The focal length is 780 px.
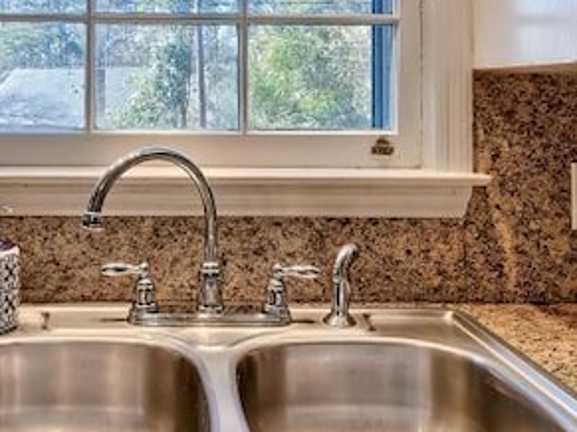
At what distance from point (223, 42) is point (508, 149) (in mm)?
534

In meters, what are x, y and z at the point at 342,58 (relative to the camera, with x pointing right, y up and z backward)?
(0.10, 0.29, -1.42)

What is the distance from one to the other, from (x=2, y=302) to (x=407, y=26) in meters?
0.82

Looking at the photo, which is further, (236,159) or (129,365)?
(236,159)

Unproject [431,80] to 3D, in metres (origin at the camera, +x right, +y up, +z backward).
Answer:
(0.25, 0.24, -1.35)

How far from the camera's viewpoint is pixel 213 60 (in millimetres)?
1395

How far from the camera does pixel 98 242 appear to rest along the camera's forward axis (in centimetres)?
129

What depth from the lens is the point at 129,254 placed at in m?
1.30

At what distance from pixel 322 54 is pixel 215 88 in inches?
8.1

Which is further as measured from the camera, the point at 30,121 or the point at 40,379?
the point at 30,121

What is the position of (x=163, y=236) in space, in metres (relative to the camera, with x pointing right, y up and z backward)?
(-0.21, -0.03, -1.30)

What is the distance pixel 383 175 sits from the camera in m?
1.31

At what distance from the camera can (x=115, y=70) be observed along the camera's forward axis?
1.38m

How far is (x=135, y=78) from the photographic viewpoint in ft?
4.55

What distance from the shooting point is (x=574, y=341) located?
45.7 inches

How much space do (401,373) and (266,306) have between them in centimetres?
23

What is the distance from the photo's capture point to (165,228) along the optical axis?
1300mm

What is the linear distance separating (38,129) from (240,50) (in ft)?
1.29

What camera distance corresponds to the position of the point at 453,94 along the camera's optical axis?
132 cm

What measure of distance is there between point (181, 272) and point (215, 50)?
0.41 m
